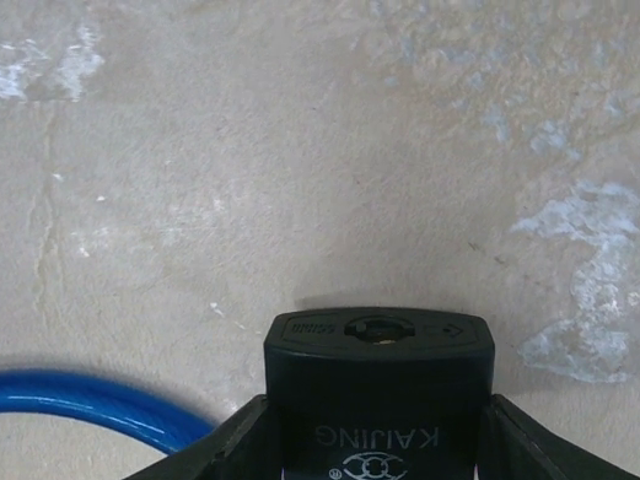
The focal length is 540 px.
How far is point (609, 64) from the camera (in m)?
0.130
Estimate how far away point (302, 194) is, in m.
0.142
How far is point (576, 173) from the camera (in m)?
0.138
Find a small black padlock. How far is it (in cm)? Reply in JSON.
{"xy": [377, 371], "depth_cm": 12.4}
